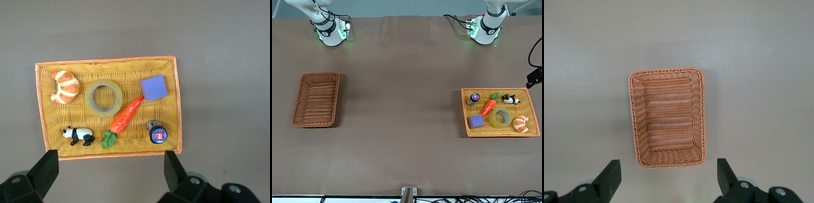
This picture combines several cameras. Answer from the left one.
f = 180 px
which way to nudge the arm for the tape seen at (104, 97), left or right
Left
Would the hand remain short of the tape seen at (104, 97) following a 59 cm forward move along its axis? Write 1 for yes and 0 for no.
0
